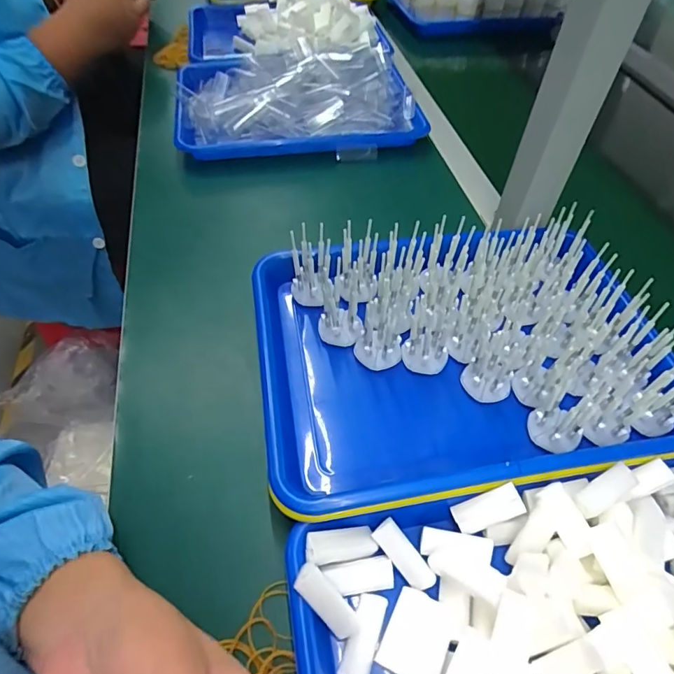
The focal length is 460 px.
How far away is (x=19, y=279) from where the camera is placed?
1.00m

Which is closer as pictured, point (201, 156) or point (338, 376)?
point (338, 376)

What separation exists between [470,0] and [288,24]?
375 millimetres

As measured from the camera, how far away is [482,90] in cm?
102.3

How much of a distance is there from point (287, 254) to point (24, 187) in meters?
0.65

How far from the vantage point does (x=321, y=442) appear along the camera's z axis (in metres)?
0.35

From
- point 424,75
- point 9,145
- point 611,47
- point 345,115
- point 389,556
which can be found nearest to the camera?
point 389,556

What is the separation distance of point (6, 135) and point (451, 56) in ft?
2.64

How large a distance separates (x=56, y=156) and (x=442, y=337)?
0.76 meters

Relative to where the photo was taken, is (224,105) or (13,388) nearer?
(224,105)

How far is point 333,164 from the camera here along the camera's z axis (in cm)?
62.0

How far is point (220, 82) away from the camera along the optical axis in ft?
2.09

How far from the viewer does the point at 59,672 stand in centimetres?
20.8

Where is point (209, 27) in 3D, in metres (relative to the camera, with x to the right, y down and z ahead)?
(-0.233, -0.569, 0.880)

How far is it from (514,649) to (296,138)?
0.57m

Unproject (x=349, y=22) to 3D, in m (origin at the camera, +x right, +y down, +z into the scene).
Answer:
(0.022, -0.519, 0.783)

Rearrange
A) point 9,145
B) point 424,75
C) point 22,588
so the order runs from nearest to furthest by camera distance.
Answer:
point 22,588 < point 9,145 < point 424,75

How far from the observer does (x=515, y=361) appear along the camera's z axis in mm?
376

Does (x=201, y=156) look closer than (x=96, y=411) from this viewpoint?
Yes

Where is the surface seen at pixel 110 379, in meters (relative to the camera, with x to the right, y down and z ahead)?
(-0.530, 0.101, 1.104)

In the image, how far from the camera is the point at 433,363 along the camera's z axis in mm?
376

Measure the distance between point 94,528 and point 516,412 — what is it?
0.991ft

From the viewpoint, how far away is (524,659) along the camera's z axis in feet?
0.80
